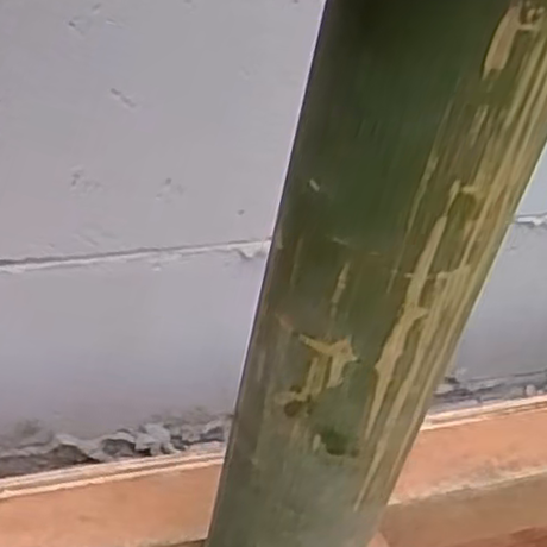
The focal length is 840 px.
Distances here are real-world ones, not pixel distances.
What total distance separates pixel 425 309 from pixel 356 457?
0.241 ft

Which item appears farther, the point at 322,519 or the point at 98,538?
the point at 98,538

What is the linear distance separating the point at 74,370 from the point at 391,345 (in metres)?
0.42

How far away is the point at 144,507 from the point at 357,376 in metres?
0.24

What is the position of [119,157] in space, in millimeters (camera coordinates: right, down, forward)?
(-102, -77, 548)

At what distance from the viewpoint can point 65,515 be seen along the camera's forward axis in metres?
0.47

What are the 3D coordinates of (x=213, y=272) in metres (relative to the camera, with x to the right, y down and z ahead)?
(-0.047, -0.001, 0.646)

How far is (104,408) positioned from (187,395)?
0.07 metres

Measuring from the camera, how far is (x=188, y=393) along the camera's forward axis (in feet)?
2.37

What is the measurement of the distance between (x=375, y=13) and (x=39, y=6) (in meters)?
0.30

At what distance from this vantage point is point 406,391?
0.990ft

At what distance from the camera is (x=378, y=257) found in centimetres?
26.3

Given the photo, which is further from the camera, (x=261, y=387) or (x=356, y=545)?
(x=356, y=545)

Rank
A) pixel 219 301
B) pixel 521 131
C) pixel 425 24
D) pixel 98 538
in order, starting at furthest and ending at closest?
pixel 219 301 → pixel 98 538 → pixel 521 131 → pixel 425 24

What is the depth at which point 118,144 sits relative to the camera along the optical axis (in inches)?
21.34

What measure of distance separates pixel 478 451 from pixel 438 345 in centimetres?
31.2

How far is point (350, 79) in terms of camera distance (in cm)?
24.1

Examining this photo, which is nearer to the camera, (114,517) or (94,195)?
(114,517)

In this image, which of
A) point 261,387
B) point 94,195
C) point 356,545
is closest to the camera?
point 261,387

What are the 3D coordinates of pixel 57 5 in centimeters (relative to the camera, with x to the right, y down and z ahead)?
(-12.3, -15.4, 46.9)

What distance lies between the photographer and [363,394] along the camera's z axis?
11.70 inches

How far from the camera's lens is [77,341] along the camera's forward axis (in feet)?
2.08

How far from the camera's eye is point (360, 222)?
260 mm
